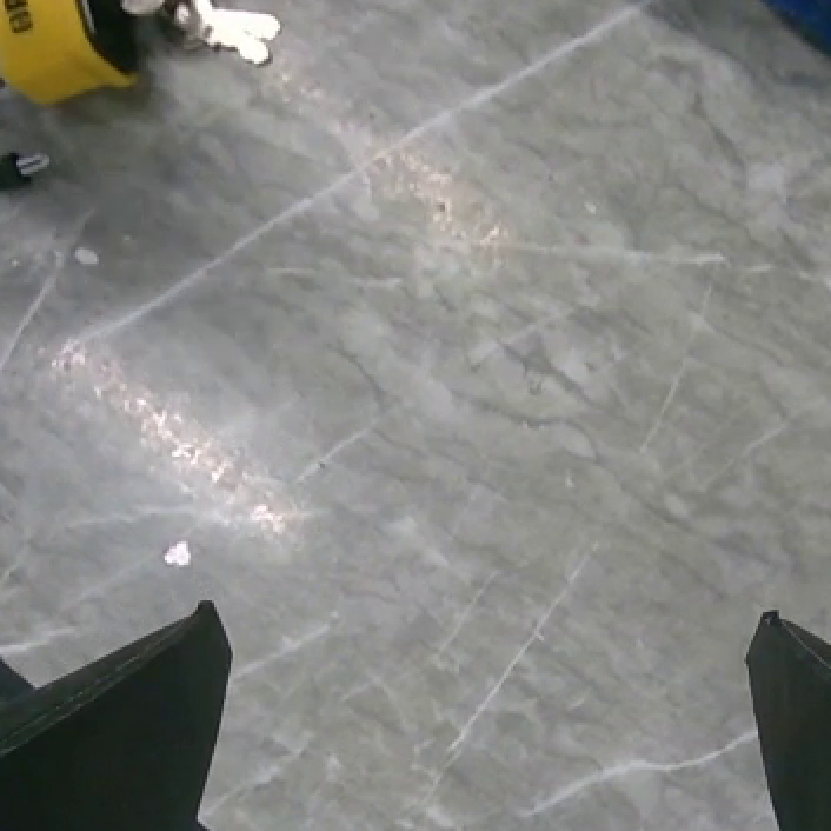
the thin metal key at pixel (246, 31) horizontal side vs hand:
left
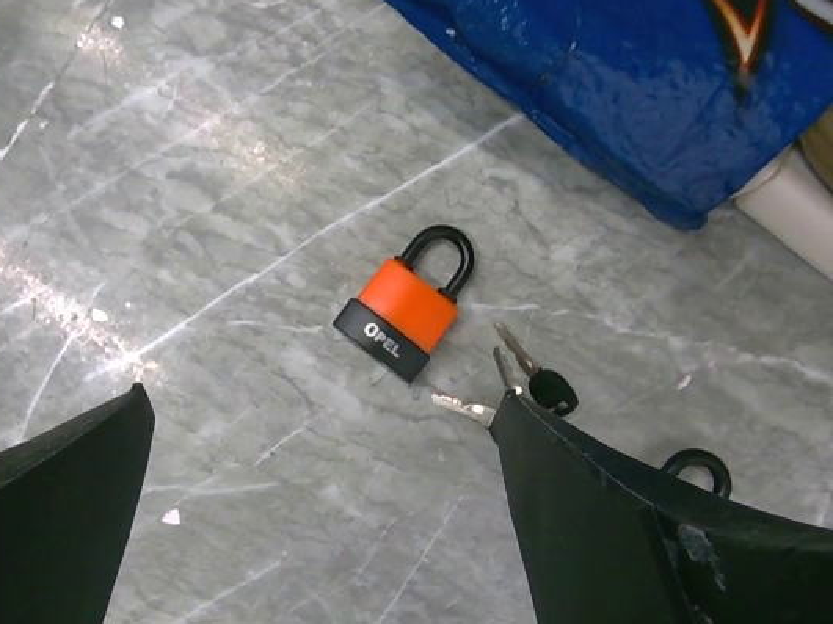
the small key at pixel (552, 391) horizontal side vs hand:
right
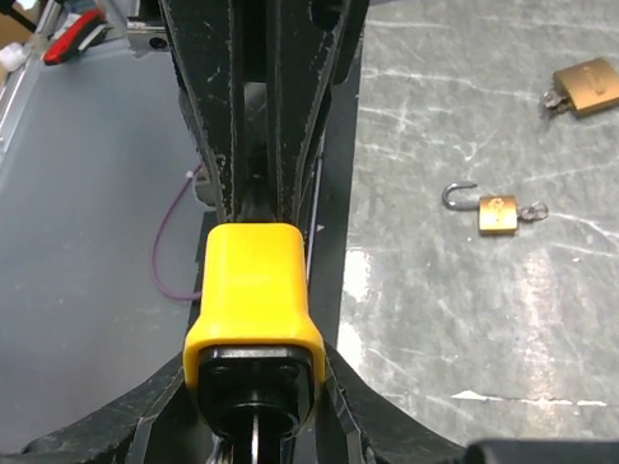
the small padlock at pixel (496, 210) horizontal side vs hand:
right
